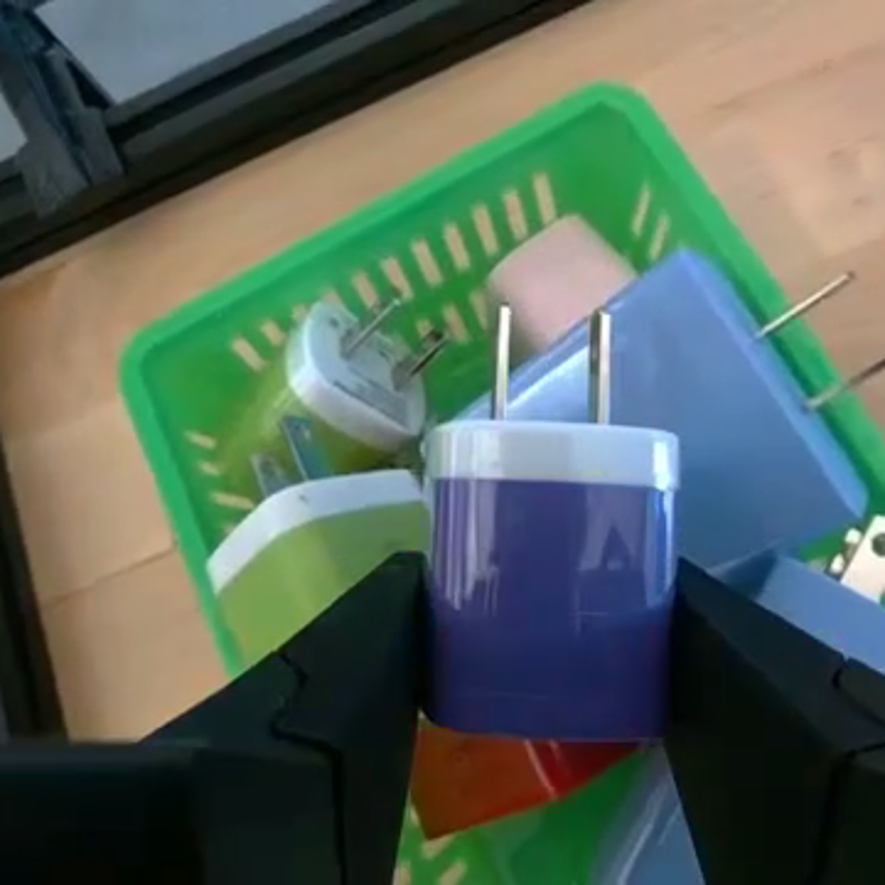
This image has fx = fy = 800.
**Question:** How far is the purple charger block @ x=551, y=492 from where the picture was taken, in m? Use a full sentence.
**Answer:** The camera is separated from the purple charger block @ x=551, y=492 by 0.087m.

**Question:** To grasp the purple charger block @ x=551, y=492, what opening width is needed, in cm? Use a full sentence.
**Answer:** The true width of the purple charger block @ x=551, y=492 is 2.7cm.

